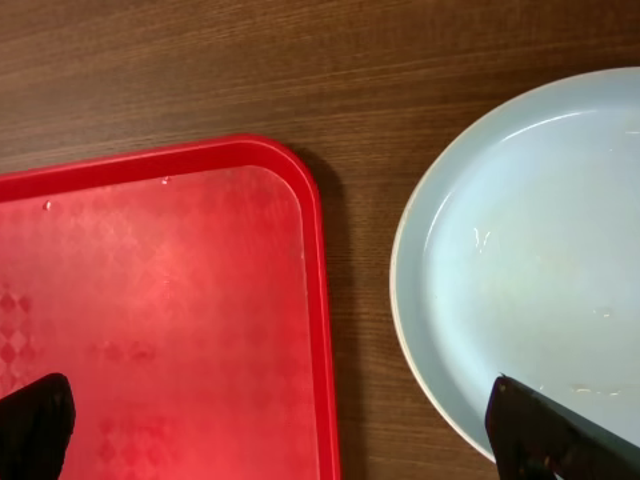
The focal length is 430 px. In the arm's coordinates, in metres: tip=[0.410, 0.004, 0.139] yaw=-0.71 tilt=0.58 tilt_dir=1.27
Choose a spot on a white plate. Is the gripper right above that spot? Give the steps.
White plate: pixel (552, 259)
Spot straight below the gripper: (348, 327)
Offset right in the picture ≈ 0.100 m
Offset up in the picture ≈ 0.037 m
Picture right, in the arm's axes = (cos(yaw), sin(yaw)) = (cos(-0.71), sin(-0.71)) = (0.758, -0.652)
Picture up, in the arm's axes = (-sin(yaw), cos(yaw)) = (0.652, 0.758)
Move = offset right × picture right + offset up × picture up = 0.100 × (0.758, -0.652) + 0.037 × (0.652, 0.758) = (0.100, -0.037) m
Target = tip + move = (0.410, 0.004) + (0.100, -0.037) = (0.510, -0.033) m
Length of the move = √(0.100² + (-0.037)²) = 0.107 m
Lined up (within 0.02 m)? 0.107 ≥ 0.02, so no
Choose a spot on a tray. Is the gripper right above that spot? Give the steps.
Tray: pixel (119, 271)
Spot straight below the gripper: (348, 327)
Offset right in the picture ≈ -0.147 m
Offset up in the picture ≈ 0.030 m
Picture right, in the arm's axes = (cos(yaw), sin(yaw)) = (cos(-0.71), sin(-0.71)) = (0.758, -0.652)
Picture up, in the arm's axes = (-sin(yaw), cos(yaw)) = (0.652, 0.758)
Move = offset right × picture right + offset up × picture up = -0.147 × (0.758, -0.652) + 0.030 × (0.652, 0.758) = (-0.092, 0.119) m
Target = tip + move = (0.410, 0.004) + (-0.092, 0.119) = (0.318, 0.123) m
Length of the move = √((-0.092)² + 0.119²) = 0.150 m
Lined up (within 0.02 m)? 0.150 ≥ 0.02, so no
